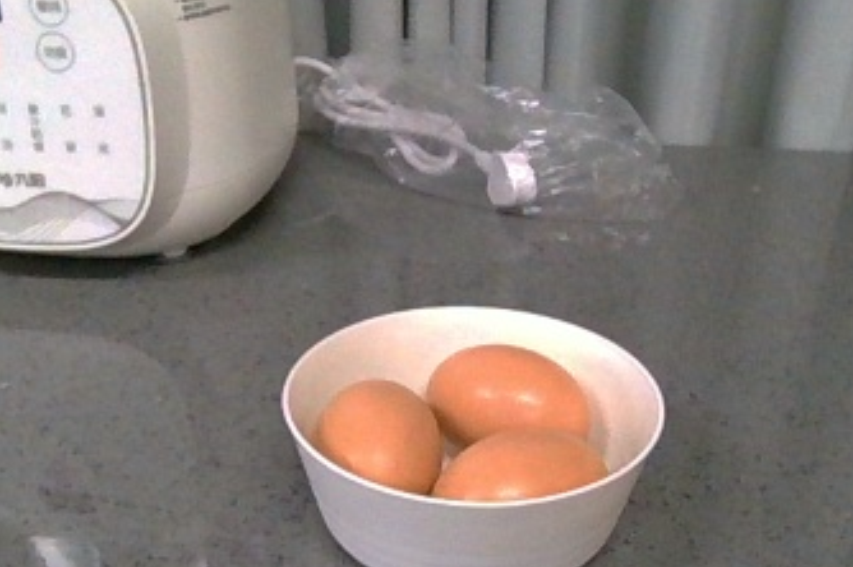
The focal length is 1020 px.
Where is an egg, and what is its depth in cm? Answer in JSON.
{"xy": [509, 392], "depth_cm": 34.2}
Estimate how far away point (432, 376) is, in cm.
36.3
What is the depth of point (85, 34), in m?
0.431
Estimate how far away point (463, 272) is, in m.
0.523
